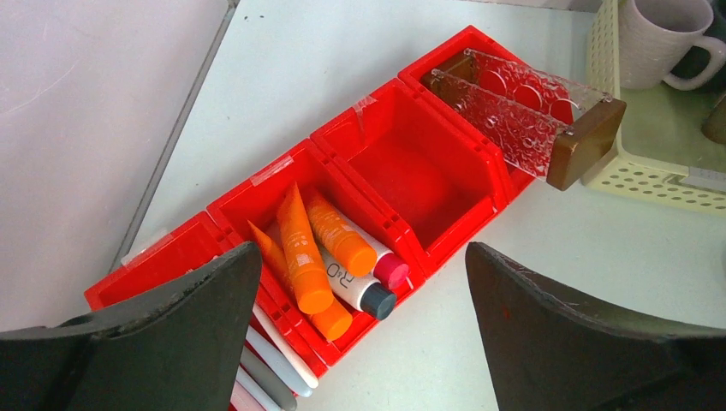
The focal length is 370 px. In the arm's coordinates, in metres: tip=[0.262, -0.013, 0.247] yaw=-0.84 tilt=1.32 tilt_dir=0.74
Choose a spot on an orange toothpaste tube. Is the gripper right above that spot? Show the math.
Orange toothpaste tube: at (354, 253)
Going straight down, the gripper lands at: (371, 323)
Error right in the image ≈ -0.013 m
Error up in the image ≈ 0.050 m
Image right, in the arm's axes = (cos(yaw), sin(yaw)) = (cos(-0.84), sin(-0.84)) = (0.667, -0.745)
Image up, in the arm's axes = (-sin(yaw), cos(yaw)) = (0.745, 0.667)
Move = error right · image right + error up · image up = -0.013 · (0.667, -0.745) + 0.050 · (0.745, 0.667) = (0.029, 0.043) m
Target = tip + move = (0.262, -0.013) + (0.029, 0.043) = (0.291, 0.030) m
Length of the move = √(0.029² + 0.043²) = 0.052 m
Lined up (within 0.02 m)? 0.052 ≥ 0.02, so no
